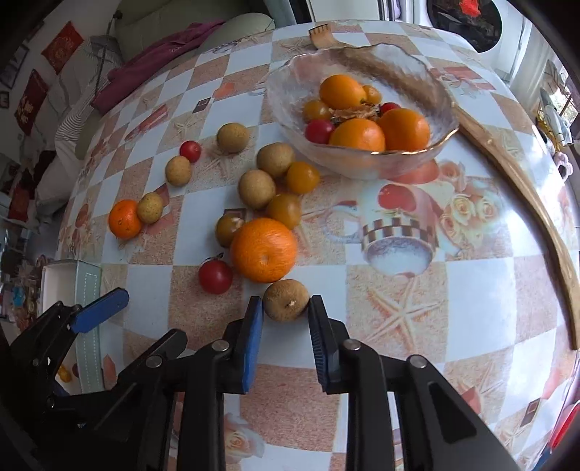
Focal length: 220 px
Would the small red cherry tomato located at (x=216, y=275) go between two walls 2 in apart? Return a boolean.
Answer: true
